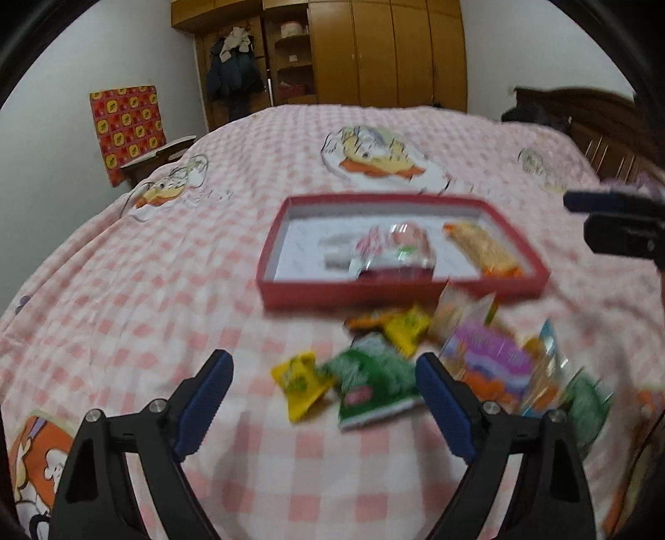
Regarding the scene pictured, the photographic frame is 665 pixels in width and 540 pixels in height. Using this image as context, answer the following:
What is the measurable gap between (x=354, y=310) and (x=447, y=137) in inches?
24.51

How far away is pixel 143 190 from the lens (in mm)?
515

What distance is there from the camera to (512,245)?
0.240 metres

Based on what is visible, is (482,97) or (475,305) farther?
(482,97)

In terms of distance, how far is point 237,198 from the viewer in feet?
1.321

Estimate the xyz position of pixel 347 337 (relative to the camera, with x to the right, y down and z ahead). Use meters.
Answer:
(0.019, 0.039, 0.185)

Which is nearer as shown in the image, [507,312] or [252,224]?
[507,312]

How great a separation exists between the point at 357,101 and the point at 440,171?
2226 millimetres

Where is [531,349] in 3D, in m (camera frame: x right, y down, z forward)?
(0.151, 0.047, 0.133)

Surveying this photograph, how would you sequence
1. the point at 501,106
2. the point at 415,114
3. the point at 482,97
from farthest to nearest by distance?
the point at 482,97, the point at 501,106, the point at 415,114

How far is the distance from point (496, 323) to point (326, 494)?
6.45 inches

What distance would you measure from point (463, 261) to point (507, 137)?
70.3 centimetres

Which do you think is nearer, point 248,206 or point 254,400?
point 254,400

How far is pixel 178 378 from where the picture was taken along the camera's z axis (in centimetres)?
15.0

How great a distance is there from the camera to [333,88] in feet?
6.386

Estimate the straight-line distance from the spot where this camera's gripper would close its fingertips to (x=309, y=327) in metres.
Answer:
0.064

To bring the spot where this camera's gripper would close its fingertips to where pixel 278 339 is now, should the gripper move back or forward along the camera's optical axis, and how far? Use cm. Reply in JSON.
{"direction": "forward", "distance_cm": 5.4}

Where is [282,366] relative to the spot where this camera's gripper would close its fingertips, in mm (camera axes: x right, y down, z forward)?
(-25, 18, 26)

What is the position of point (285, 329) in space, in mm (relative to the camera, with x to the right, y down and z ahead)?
(-28, 35, 193)

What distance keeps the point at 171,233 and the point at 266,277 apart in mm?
212

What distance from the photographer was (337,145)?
0.515 metres

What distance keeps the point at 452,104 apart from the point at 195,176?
2744 millimetres

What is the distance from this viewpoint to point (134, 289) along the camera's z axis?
0.230m

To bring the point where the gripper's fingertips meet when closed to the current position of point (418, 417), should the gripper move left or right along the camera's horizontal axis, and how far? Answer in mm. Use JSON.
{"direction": "right", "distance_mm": 55}

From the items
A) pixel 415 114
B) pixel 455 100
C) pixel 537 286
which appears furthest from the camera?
pixel 455 100

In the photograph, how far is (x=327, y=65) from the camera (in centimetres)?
177.3

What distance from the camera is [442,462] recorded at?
0.327 ft
